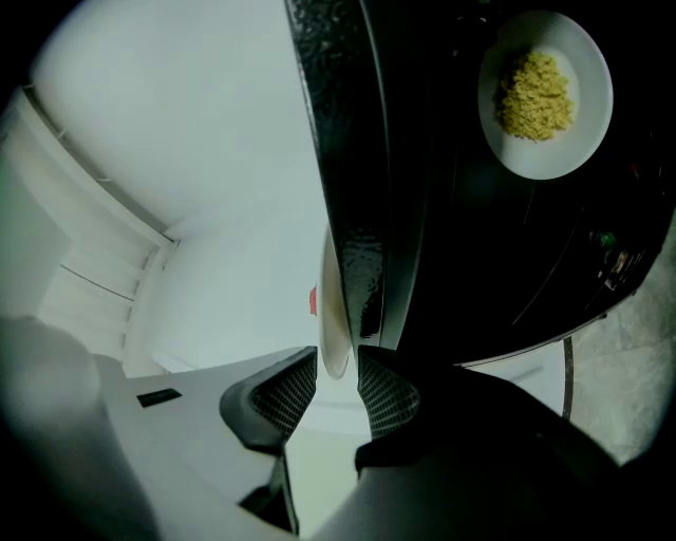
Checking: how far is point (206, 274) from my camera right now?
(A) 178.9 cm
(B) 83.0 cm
(B)
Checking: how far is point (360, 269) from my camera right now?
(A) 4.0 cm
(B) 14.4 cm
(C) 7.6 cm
(C)
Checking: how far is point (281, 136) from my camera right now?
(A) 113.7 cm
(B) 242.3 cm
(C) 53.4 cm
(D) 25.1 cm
(C)
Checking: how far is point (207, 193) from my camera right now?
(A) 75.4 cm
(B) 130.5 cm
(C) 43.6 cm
(A)
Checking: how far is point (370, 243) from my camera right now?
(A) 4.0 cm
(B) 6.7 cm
(B)
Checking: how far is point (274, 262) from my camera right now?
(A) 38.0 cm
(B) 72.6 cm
(B)
